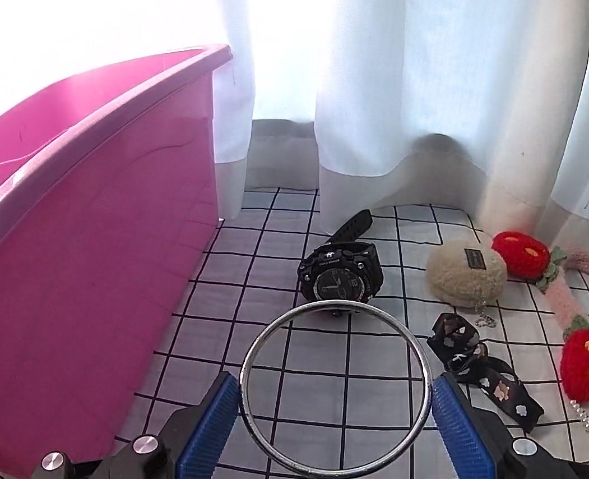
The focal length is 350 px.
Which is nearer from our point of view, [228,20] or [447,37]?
[228,20]

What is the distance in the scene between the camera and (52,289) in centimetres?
13.2

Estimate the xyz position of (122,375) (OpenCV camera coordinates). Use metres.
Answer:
(-0.123, 0.088, 0.205)

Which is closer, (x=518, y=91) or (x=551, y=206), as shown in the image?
(x=518, y=91)

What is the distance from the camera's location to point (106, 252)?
0.174 meters

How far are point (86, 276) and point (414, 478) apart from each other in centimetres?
23.0

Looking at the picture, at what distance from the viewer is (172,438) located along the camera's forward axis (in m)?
0.072

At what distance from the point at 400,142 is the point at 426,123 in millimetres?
45

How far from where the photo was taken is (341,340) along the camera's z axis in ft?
0.844

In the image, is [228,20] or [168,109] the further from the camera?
[228,20]

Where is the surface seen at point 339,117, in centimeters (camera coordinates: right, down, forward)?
(3.7, -10.8, 28.8)

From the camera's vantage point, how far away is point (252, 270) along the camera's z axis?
31.7cm

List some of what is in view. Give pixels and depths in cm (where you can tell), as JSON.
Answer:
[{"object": "black watch", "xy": [341, 277], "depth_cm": 25.7}, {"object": "pink bin", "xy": [43, 249], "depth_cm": 12.2}, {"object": "large silver bangle", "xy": [335, 390]}, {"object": "black patterned ribbon", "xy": [481, 379], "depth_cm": 21.4}, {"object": "beige plush pouch", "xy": [468, 272], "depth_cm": 25.8}]

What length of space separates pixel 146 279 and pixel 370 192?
22.0 cm

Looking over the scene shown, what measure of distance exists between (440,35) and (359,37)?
107 millimetres

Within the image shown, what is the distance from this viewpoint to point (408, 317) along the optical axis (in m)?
0.270

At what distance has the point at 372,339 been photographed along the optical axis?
0.256 metres

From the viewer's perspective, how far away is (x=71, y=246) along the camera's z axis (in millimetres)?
142
